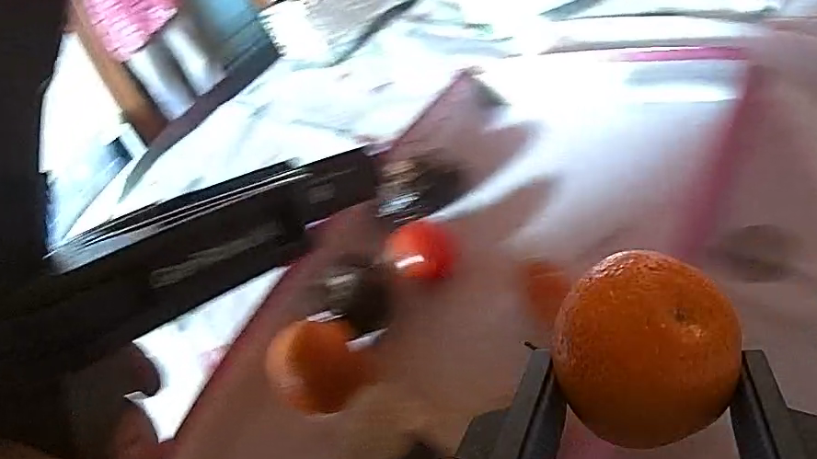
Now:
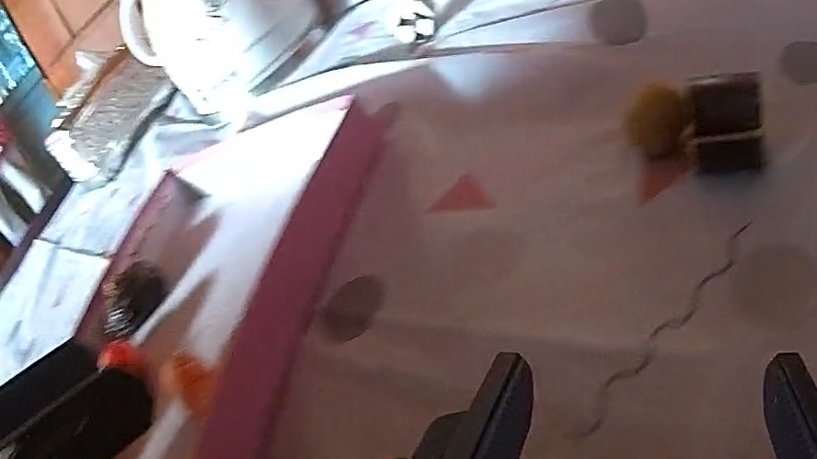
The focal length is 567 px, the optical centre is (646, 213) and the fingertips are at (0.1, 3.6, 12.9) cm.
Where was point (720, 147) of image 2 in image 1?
out of view
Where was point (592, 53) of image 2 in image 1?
out of view
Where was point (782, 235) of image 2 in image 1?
out of view
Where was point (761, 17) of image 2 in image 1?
out of view
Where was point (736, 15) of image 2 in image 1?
out of view
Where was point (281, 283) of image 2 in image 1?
[704, 212]
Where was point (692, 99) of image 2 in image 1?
out of view
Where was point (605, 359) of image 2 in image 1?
out of view
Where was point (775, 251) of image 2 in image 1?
out of view
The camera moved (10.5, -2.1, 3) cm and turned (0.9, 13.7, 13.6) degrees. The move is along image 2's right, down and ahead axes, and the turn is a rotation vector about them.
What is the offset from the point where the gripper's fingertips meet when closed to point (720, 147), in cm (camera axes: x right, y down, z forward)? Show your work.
Match in image 1: out of view, so can't triangulate
Depth by eye ≈ 18.9 cm
Right of the camera = (x - centre x) · depth / focal length = (720 - 646) · 18.9 / 567 = 2.5 cm
Down from the camera = (y - centre y) · depth / focal length = (147 - 213) · 18.9 / 567 = -2.2 cm
Offset = (right, down, depth) - fingertips = (2.5, -2.2, 18.9) - (0.1, 3.6, 12.9) = (2.4, -5.8, 6.0) cm
If I closed now, would that point be between the fingertips? no
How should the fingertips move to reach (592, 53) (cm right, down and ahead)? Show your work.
Match in image 1: out of view, so can't triangulate
Depth by eye ≈ 27.1 cm
Right of the camera ≈ -2.6 cm
Down from the camera ≈ -7.9 cm
Offset = (right, down, depth) - fingertips = (-2.6, -7.9, 27.1) - (0.1, 3.6, 12.9) = (-2.7, -11.5, 14.2) cm
If I closed now, would that point be between the fingertips? no
